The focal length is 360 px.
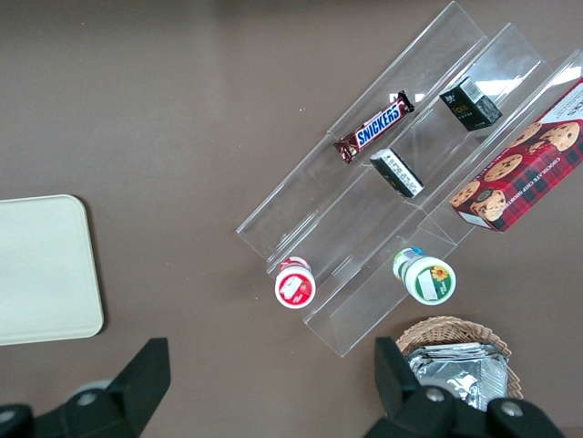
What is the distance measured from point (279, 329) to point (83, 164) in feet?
1.431

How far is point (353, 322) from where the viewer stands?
1.949 feet

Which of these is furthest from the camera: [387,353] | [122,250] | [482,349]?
[122,250]

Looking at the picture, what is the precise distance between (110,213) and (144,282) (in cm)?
13.1

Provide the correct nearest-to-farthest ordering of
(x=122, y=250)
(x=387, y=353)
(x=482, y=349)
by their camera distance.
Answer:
(x=387, y=353) < (x=482, y=349) < (x=122, y=250)

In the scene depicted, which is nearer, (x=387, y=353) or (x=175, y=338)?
(x=387, y=353)

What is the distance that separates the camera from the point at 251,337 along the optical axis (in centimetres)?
64.4

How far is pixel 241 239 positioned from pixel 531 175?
42.8 centimetres

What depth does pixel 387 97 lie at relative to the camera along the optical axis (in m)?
0.594

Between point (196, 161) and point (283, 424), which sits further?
point (283, 424)

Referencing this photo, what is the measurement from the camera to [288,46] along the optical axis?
1.935ft

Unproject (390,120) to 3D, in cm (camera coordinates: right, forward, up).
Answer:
(13.4, 51.9, 13.7)

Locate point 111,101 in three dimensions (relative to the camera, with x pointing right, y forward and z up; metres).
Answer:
(-0.304, 0.596, 0.188)

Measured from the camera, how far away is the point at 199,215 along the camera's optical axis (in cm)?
62.0

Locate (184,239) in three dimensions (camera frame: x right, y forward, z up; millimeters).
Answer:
(-195, 625, -40)

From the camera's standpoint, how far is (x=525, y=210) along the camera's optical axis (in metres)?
0.379

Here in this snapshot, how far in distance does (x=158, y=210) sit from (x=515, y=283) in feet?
2.079

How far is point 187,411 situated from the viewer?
2.165 ft

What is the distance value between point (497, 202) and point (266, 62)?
0.410 metres

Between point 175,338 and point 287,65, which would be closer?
point 287,65

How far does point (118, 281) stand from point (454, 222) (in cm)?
55.8

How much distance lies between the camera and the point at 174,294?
635mm

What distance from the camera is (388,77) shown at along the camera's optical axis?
591 mm
